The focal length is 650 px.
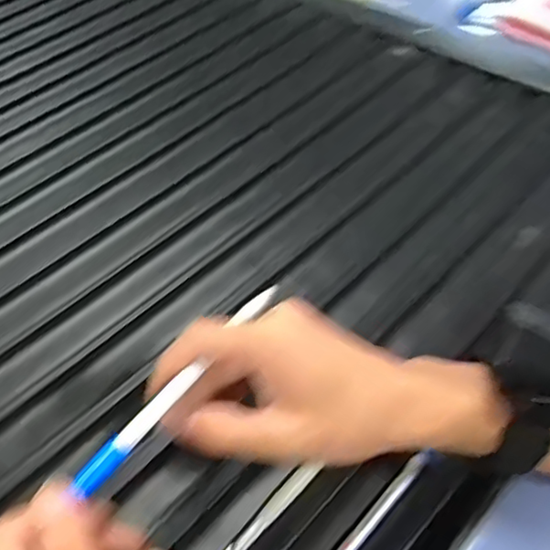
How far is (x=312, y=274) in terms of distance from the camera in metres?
0.521

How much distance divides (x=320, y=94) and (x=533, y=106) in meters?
0.205

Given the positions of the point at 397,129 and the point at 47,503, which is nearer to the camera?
the point at 47,503

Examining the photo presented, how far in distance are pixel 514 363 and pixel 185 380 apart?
161 millimetres

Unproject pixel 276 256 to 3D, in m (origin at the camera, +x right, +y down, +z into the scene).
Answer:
(0.001, -0.015, 0.518)

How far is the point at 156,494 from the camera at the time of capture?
1.290ft

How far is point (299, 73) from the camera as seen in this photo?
66.3 centimetres

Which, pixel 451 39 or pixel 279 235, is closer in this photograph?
pixel 279 235

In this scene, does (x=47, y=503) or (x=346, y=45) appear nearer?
(x=47, y=503)

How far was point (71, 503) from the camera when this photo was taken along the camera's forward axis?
0.277 m

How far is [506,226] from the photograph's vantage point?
544mm

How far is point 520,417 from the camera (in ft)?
1.056

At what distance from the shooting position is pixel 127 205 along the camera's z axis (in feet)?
1.908

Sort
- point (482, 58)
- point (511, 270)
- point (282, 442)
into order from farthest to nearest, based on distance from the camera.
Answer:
point (482, 58), point (511, 270), point (282, 442)

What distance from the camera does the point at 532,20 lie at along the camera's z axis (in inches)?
28.33

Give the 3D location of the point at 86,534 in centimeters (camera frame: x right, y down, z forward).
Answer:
(-7.9, 10.9, 26.9)

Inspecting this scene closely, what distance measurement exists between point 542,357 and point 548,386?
15 mm

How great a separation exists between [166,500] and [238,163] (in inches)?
11.44

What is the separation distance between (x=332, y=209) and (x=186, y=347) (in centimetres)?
26.6

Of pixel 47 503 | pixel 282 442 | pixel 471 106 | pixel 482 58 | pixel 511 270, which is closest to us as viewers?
pixel 47 503

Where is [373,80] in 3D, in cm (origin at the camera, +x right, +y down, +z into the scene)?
(10.1, -20.0, 68.1)

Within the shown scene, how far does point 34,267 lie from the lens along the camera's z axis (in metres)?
0.551

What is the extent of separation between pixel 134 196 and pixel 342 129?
0.744 feet
